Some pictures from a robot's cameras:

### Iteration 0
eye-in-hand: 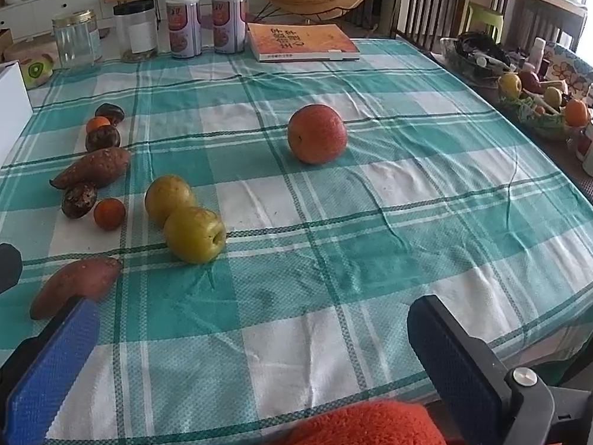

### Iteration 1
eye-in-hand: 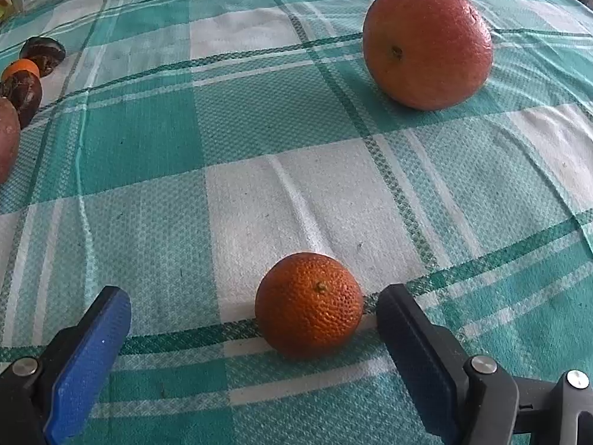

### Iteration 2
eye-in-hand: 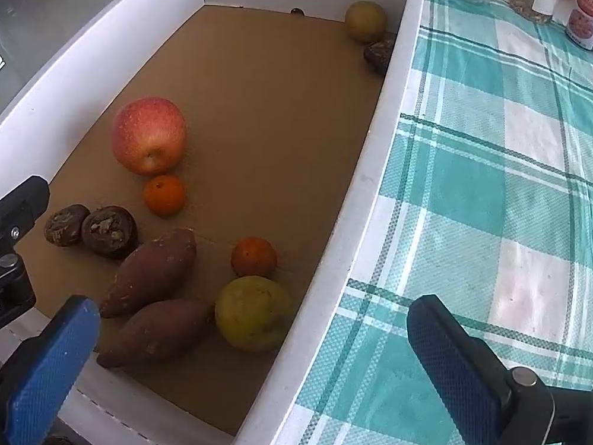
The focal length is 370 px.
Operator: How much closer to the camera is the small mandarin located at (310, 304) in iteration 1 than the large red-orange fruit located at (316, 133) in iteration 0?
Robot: 30 cm.
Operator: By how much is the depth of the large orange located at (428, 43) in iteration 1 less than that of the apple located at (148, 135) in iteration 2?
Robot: 13 cm.
